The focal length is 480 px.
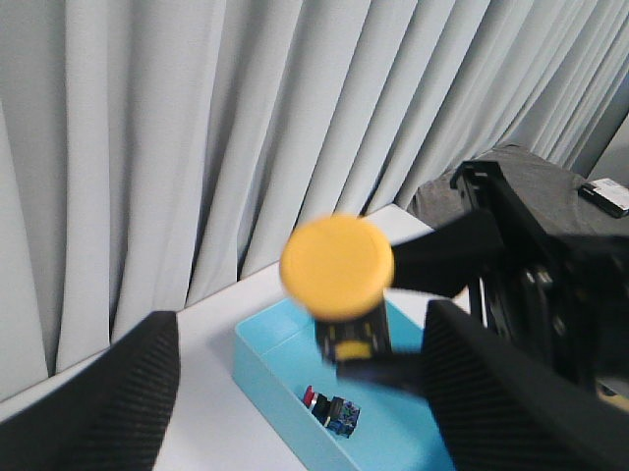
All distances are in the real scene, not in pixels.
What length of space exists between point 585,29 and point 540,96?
237mm

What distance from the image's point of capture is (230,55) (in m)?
0.54

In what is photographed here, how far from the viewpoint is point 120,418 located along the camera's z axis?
84mm

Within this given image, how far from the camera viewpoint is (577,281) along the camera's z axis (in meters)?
0.18

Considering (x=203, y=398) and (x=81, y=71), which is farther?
(x=203, y=398)

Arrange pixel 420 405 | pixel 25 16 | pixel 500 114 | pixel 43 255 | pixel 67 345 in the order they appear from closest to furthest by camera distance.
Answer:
pixel 25 16
pixel 43 255
pixel 67 345
pixel 420 405
pixel 500 114

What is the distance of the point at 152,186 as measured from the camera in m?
0.54

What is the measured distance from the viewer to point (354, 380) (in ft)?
0.62

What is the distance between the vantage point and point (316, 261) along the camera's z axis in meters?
0.15

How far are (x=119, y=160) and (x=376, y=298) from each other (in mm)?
429

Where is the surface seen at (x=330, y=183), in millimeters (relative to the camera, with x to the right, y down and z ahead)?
(28, -53, 856)

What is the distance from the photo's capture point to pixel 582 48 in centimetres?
144.7

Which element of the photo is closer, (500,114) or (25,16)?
(25,16)

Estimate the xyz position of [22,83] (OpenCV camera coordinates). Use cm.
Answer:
(-23.6, -10.5, 39.2)

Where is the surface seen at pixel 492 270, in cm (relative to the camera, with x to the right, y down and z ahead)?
(7.9, 2.5, 21.5)

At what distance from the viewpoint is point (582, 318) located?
0.584 feet

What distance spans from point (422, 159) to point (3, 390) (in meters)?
0.91

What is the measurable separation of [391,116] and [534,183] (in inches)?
31.37

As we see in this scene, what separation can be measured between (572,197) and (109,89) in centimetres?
138.5

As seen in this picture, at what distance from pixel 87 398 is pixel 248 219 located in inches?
27.85

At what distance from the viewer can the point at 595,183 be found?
58.27 inches

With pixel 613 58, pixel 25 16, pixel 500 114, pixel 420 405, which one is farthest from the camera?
pixel 613 58

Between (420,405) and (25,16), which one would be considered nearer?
(25,16)
